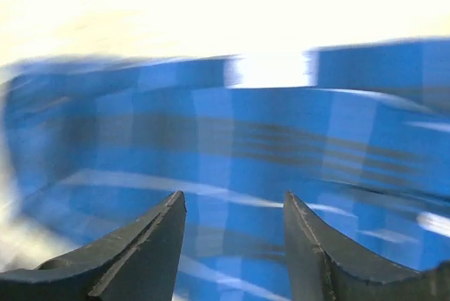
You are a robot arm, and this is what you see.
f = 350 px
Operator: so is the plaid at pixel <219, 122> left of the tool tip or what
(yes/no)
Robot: Yes
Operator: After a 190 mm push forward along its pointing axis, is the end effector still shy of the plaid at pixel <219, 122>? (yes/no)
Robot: No
